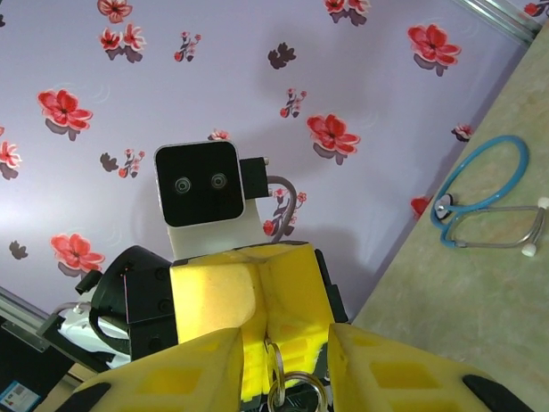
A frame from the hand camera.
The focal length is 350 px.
1. camera to the silvery key @ (276, 364) distance pls
About 10.0 cm from the camera.
2. Find the real distance, not the image one, between the blue stethoscope @ (486, 196) and the silvery key @ (276, 364).
Roughly 49.8 cm.
3. From pixel (507, 156), how far is pixel (258, 113)?
That's roughly 45.0 cm.
4. Along the viewing direction, how far away is the blue stethoscope @ (486, 196)?
It's 49.1 cm away.
5. From the camera's viewpoint, is pixel (234, 213) closer in than pixel (222, 98)? (Y/N)
Y
